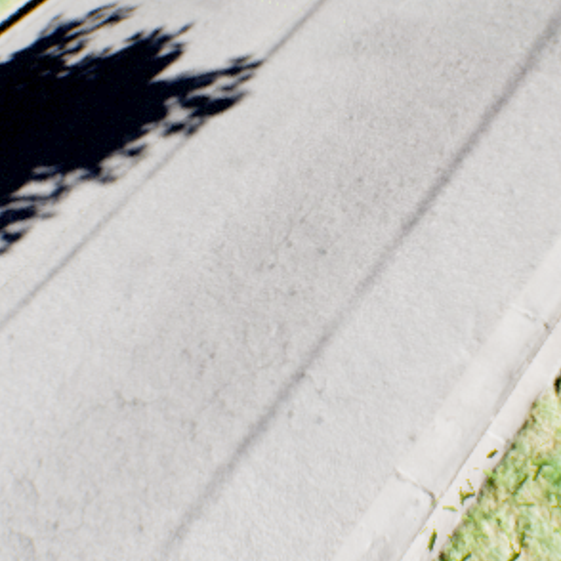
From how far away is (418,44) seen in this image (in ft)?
19.2

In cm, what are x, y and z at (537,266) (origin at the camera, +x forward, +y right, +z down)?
(410, 182, -10)

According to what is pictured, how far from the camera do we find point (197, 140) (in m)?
6.24

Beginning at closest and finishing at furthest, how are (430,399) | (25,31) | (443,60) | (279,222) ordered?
(430,399) < (279,222) < (443,60) < (25,31)

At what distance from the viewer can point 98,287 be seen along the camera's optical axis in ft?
18.2

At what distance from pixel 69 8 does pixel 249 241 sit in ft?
19.0

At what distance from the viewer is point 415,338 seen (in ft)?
13.6

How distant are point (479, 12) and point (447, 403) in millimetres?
4097

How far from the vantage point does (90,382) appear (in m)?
5.00

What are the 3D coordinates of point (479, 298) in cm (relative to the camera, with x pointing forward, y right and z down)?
(413, 141, 13)

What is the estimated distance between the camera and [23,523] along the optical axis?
452 centimetres

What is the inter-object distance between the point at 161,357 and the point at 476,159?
2956 mm

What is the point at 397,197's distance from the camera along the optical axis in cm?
489

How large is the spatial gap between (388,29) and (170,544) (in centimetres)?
510

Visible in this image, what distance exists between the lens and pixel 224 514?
13.1 feet

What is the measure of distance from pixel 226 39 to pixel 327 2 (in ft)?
4.05

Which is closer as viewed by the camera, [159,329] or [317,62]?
[159,329]

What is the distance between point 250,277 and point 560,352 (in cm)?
244

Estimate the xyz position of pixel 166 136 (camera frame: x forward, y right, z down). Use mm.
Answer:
(6451, -1123, -1487)

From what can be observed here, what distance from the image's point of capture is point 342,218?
196 inches

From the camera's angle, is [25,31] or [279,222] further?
[25,31]

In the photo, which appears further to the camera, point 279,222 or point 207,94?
point 207,94

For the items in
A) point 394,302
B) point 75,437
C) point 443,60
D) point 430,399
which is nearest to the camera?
point 430,399
